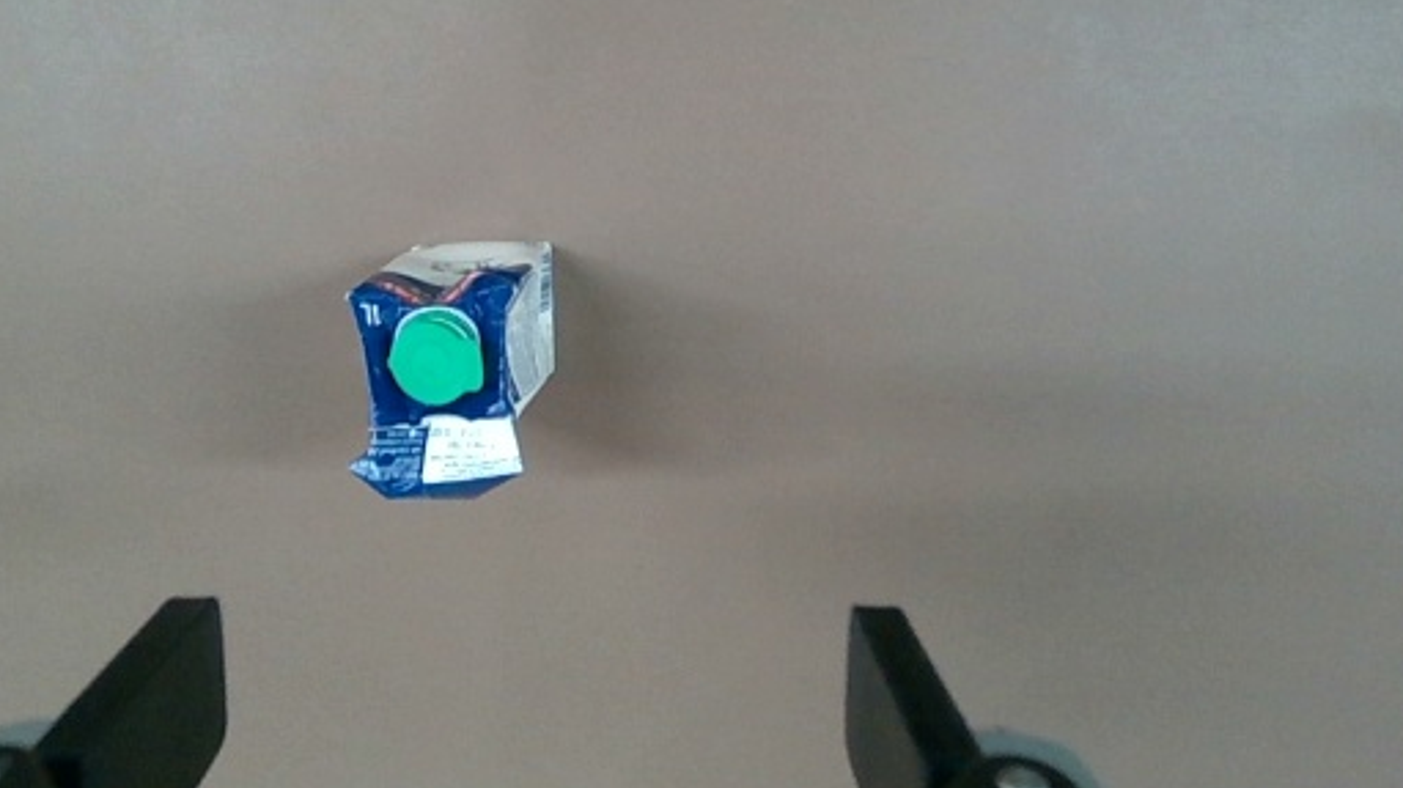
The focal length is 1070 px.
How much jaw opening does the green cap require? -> About 0.033 meters.
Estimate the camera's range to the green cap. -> Roughly 0.370 meters from the viewpoint.
